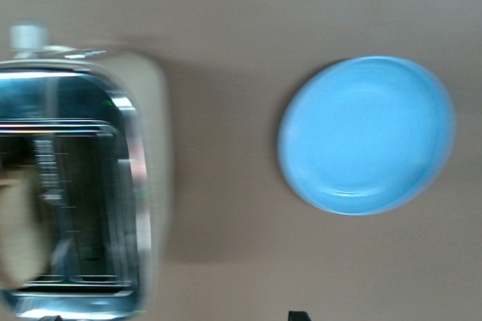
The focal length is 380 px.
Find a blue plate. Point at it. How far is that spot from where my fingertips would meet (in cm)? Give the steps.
Where the fingertips would meet: at (178, 319), depth ≈ 16.4 cm
Blue plate: at (367, 131), depth ≈ 46.6 cm
Forward = object depth − fingertip depth = 46.6 − 16.4 = 30.2 cm
Right of the fingertips ≈ 21.5 cm
Down from the fingertips ≈ -11.9 cm
Total distance = √(forward² + right² + down²) = √(30.2² + 21.5² + (-11.9)²) = 38.9 cm
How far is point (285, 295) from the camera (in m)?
0.570
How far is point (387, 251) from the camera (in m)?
0.538
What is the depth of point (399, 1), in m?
0.419
